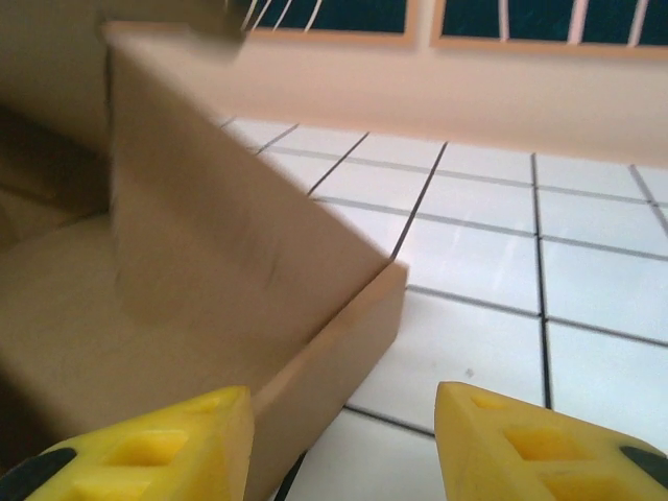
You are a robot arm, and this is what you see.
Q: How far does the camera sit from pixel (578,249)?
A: 30.7 centimeters
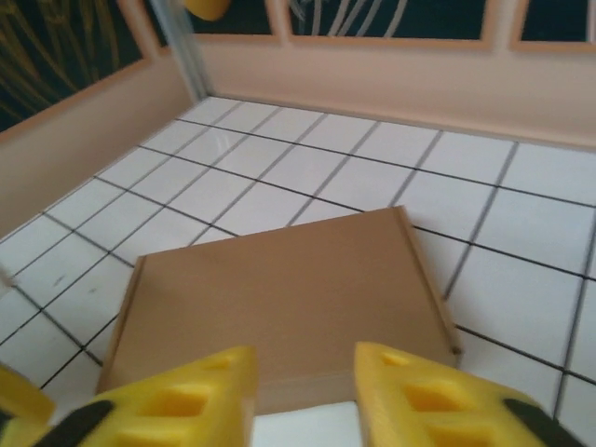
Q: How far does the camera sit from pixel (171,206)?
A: 53.6 centimeters
